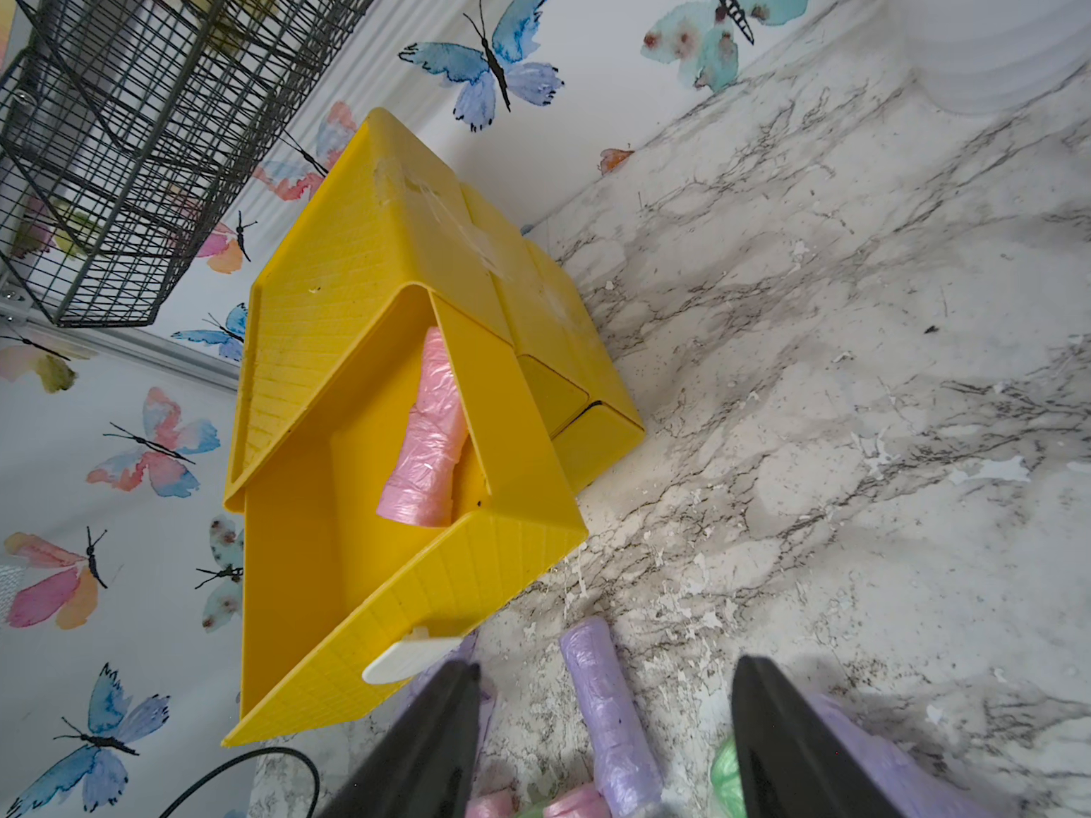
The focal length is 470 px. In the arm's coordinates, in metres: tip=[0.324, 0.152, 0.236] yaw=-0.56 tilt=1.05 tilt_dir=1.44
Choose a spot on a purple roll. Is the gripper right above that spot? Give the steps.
Purple roll: at (629, 783)
Where the gripper would land: (839, 675)
Gap right in the image: about -0.121 m
Gap up in the image: about -0.056 m
Image right, in the arm's axes = (cos(yaw), sin(yaw)) = (cos(-0.56), sin(-0.56)) = (0.847, -0.531)
Image up, in the arm's axes = (-sin(yaw), cos(yaw)) = (0.531, 0.847)
Move = gap right * image right + gap up * image up = -0.121 * (0.847, -0.531) + (-0.056) * (0.531, 0.847) = (-0.132, 0.017) m
New position = tip + move = (0.324, 0.152) + (-0.132, 0.017) = (0.192, 0.169) m
Length of the move = sqrt((-0.132)^2 + 0.017^2) = 0.133 m
Lined up (within 0.02 m)? 0.133 >= 0.02, so no
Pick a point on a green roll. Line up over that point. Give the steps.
Green roll: at (723, 791)
Where the gripper would land: (839, 675)
Gap right in the image: about -0.061 m
Gap up in the image: about -0.053 m
Image right, in the arm's axes = (cos(yaw), sin(yaw)) = (cos(-0.56), sin(-0.56)) = (0.847, -0.531)
Image up, in the arm's axes = (-sin(yaw), cos(yaw)) = (0.531, 0.847)
Move = gap right * image right + gap up * image up = -0.061 * (0.847, -0.531) + (-0.053) * (0.531, 0.847) = (-0.080, -0.012) m
New position = tip + move = (0.324, 0.152) + (-0.080, -0.012) = (0.244, 0.140) m
Length of the move = sqrt((-0.080)^2 + (-0.012)^2) = 0.081 m
Already lined up (within 0.02 m)? 0.081 >= 0.02, so no
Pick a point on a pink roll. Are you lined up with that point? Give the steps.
Pink roll: at (417, 495)
Where the gripper would land: (839, 675)
Gap right in the image: about -0.150 m
Gap up in the image: about 0.077 m
Image right, in the arm's axes = (cos(yaw), sin(yaw)) = (cos(-0.56), sin(-0.56)) = (0.847, -0.531)
Image up, in the arm's axes = (-sin(yaw), cos(yaw)) = (0.531, 0.847)
Move = gap right * image right + gap up * image up = -0.150 * (0.847, -0.531) + 0.077 * (0.531, 0.847) = (-0.086, 0.145) m
New position = tip + move = (0.324, 0.152) + (-0.086, 0.145) = (0.238, 0.297) m
Length of the move = sqrt((-0.086)^2 + 0.145^2) = 0.169 m
Lined up (within 0.02 m)? 0.169 >= 0.02, so no
